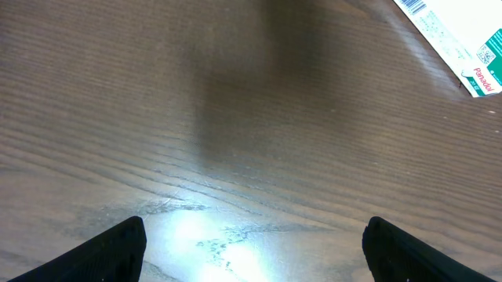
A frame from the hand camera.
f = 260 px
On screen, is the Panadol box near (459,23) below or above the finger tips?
above
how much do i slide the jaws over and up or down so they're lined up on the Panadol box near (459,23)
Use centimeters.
right 18.0, then up 6.7
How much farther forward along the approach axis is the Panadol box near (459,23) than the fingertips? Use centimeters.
17.2
